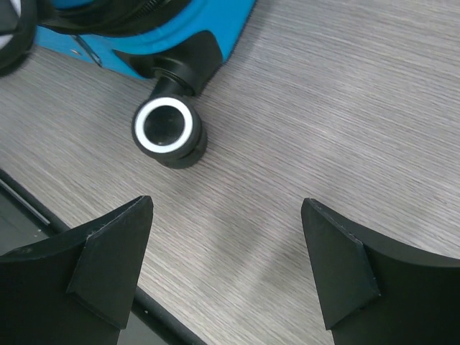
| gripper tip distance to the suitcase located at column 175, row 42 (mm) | 127 |
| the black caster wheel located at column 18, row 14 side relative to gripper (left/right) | left |
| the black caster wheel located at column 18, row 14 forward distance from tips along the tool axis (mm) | 58 |
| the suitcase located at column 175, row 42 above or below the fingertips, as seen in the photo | above |
